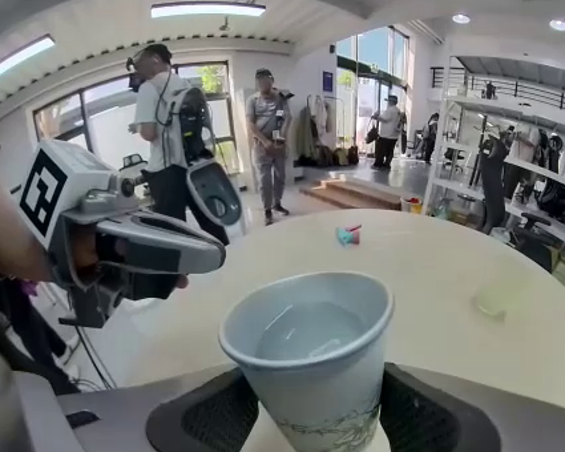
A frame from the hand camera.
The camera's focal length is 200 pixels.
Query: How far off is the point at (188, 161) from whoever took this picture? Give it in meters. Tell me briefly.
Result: Approximately 1.21 metres.
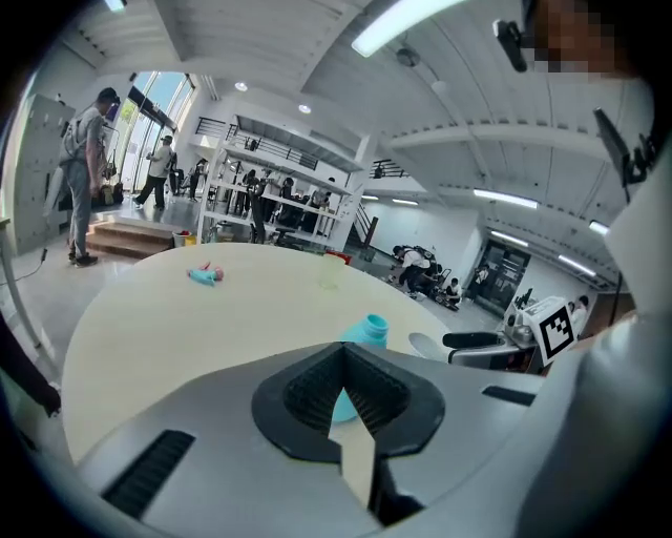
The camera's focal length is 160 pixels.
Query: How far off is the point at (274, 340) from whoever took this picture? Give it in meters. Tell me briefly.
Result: Approximately 0.25 metres.
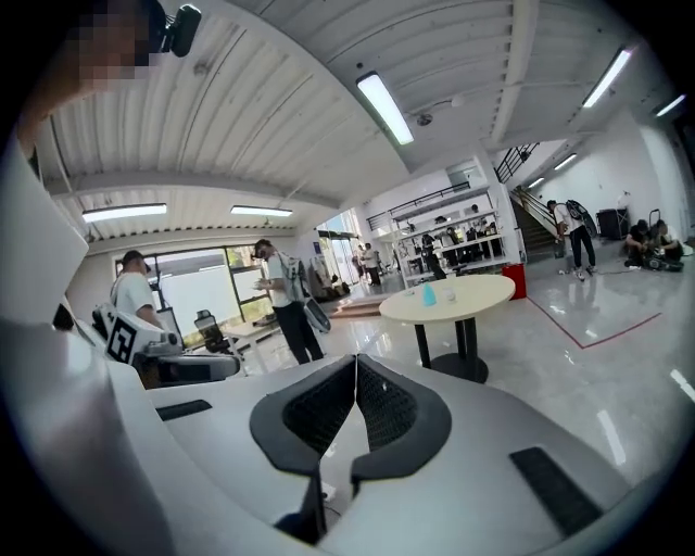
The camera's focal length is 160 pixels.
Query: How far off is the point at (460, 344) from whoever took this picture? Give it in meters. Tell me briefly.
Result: Approximately 1.29 metres.
